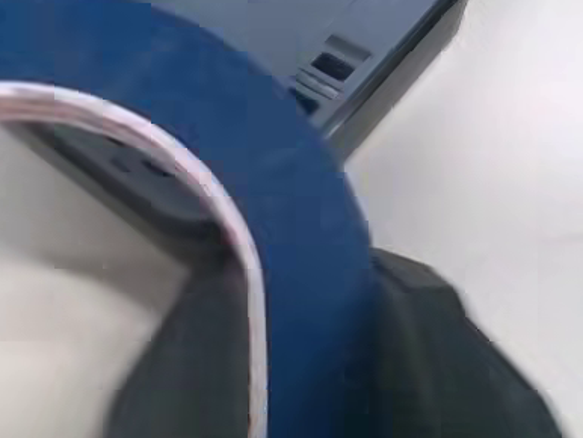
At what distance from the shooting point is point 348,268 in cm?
8.8

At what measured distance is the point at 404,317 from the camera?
7.7cm

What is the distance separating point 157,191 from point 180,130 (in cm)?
1.3

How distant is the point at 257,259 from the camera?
0.279 feet

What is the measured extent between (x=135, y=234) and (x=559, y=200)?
0.077 metres

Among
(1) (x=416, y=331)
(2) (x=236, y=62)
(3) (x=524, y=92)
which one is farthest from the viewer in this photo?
(3) (x=524, y=92)

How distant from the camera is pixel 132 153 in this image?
100mm

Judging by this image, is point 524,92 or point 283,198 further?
point 524,92

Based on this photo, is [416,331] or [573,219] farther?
[573,219]

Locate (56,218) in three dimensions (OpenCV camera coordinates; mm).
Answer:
(-43, 0, 106)

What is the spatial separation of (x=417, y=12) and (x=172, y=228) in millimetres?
64

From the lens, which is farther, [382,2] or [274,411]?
[382,2]

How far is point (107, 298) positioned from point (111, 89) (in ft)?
0.114

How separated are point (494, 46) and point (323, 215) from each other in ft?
0.209

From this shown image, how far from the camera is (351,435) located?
81 mm

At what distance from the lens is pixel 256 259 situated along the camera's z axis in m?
0.085

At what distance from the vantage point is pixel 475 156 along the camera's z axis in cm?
11.6

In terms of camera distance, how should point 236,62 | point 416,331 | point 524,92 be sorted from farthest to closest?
point 524,92
point 236,62
point 416,331

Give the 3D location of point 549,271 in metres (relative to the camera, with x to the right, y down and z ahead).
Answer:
(0.044, 0.009, 0.105)

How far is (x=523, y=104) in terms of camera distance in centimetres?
12.1

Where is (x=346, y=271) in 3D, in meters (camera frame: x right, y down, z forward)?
(0.008, 0.008, 0.087)

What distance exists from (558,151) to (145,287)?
0.081 metres

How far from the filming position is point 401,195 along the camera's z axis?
11.1 centimetres
